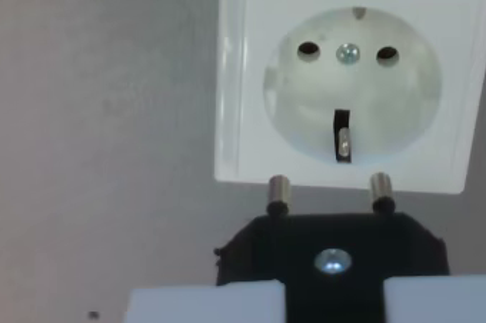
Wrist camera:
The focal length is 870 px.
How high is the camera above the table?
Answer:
about 8.7 in
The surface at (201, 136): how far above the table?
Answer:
about 0.0 in
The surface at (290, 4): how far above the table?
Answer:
about 2.0 in
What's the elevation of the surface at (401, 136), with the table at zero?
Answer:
about 1.8 in
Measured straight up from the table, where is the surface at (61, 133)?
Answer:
about 0.0 in
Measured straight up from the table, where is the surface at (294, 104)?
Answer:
about 1.6 in
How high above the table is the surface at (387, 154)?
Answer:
about 1.9 in
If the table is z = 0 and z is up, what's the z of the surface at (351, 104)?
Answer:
about 1.4 in
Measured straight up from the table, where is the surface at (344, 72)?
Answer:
about 1.3 in
